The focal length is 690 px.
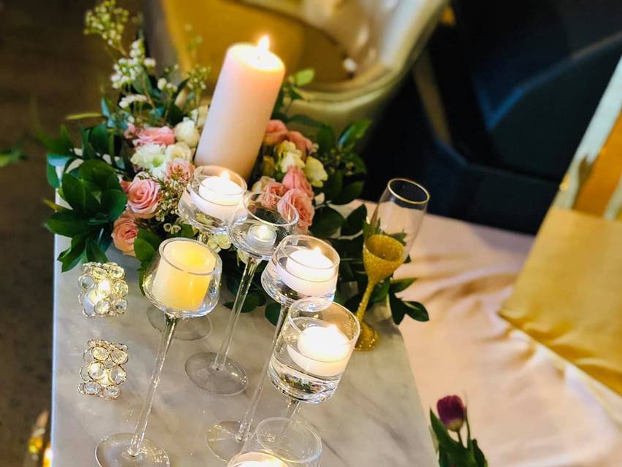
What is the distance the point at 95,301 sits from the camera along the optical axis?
35.5 inches

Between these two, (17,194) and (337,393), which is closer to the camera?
(337,393)

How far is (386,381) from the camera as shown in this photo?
39.3 inches

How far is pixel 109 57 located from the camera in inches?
115

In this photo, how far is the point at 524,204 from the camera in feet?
6.35

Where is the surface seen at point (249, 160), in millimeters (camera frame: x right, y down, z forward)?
(-97, -115, 1077)

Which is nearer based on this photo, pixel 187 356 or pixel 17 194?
pixel 187 356

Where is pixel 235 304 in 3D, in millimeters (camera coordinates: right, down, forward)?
(-99, 93, 896)

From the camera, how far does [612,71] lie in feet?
5.72

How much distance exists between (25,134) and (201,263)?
1866 millimetres

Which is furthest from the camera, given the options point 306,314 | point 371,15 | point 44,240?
point 371,15

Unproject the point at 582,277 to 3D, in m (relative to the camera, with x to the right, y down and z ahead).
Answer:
(0.57, 0.09, 1.46)

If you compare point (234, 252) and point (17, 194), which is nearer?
point (234, 252)

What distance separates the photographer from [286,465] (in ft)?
2.03

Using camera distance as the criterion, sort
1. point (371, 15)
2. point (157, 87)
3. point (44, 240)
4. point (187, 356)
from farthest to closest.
point (371, 15), point (44, 240), point (157, 87), point (187, 356)

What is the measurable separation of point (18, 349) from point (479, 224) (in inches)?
49.6

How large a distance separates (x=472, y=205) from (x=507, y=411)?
0.77 metres

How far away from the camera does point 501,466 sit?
3.79ft

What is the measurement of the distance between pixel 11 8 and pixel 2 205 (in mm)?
1625

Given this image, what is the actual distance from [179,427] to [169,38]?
1593 mm

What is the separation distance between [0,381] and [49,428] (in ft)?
0.65

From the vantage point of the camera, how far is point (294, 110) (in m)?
1.93

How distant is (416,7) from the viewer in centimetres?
196
